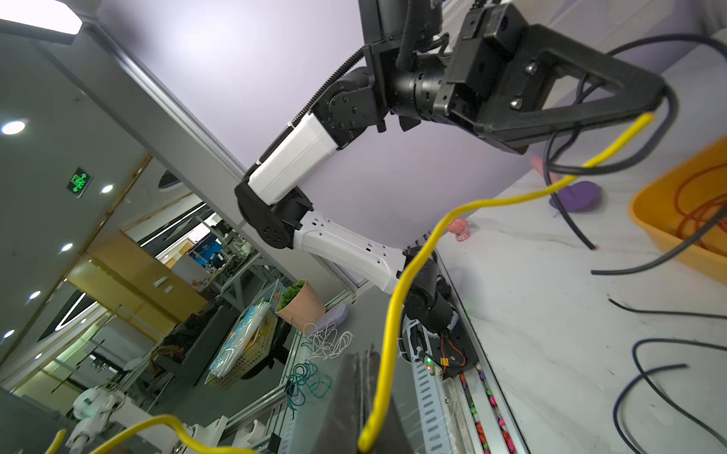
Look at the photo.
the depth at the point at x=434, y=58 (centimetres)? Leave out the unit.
22.5
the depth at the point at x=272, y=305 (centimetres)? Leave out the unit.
114.6
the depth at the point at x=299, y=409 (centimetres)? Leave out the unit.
61.2
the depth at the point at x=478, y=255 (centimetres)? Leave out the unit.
55.4
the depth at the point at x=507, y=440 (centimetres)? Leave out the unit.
31.1
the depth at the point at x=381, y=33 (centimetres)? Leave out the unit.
23.8
